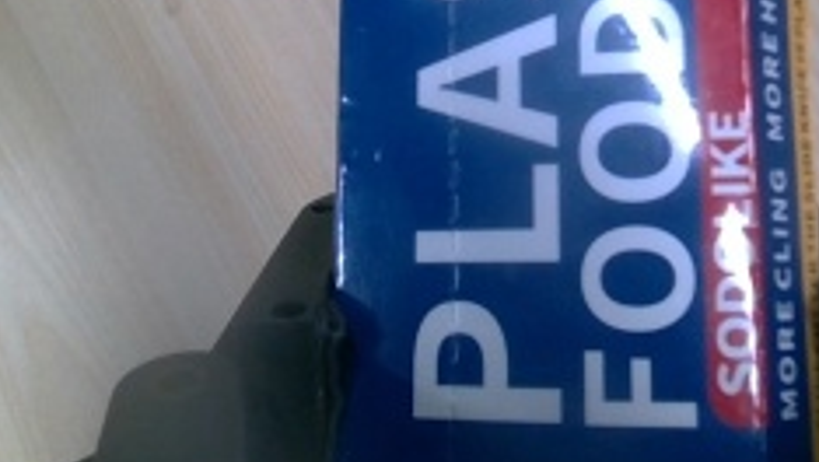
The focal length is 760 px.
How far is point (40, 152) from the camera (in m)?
0.22
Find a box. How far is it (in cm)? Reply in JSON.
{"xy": [582, 456], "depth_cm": 7.0}
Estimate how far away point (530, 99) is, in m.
0.07
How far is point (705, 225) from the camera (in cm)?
7.1
